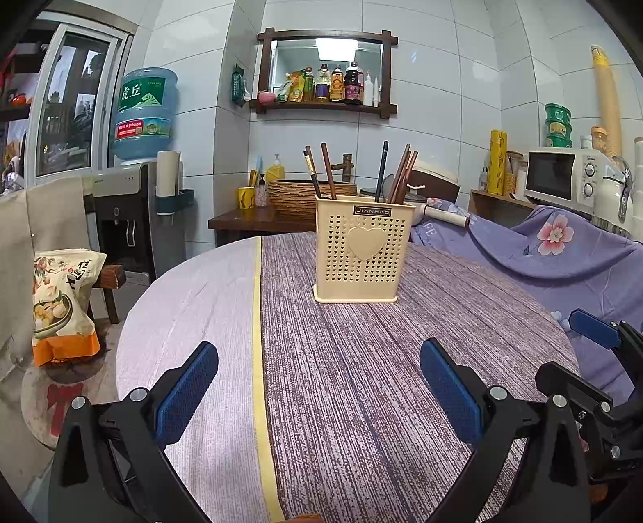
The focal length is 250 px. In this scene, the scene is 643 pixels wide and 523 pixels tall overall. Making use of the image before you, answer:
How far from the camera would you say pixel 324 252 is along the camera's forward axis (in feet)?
1.15

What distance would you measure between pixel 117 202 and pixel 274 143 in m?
0.85

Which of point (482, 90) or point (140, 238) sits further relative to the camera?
point (482, 90)

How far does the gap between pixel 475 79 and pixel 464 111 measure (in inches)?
10.48

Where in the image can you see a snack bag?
(61, 297)

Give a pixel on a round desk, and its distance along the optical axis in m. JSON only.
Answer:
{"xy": [361, 404], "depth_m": 0.202}

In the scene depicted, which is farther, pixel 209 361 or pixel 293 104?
pixel 293 104

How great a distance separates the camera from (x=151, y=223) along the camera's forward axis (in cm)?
76.1

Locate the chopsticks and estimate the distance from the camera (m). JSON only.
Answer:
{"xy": [402, 174], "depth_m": 0.390}

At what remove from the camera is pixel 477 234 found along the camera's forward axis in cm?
79.3

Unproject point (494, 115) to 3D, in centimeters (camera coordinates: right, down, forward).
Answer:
(104.3, -88.8, 106.1)

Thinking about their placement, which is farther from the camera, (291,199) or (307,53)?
(307,53)

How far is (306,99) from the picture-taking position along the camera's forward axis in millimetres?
1087

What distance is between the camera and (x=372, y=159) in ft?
4.08

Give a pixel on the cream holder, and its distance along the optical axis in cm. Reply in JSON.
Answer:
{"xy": [363, 256], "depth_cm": 35.6}

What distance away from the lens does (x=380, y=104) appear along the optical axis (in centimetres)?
109.4

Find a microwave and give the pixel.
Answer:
(566, 182)

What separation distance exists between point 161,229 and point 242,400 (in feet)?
2.88

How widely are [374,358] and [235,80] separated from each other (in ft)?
3.94

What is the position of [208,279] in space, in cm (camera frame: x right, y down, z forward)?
(-20.4, 3.2, 42.3)

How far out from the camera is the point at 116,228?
0.74 meters

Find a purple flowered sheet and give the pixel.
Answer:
(566, 256)

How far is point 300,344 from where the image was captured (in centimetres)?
28.2
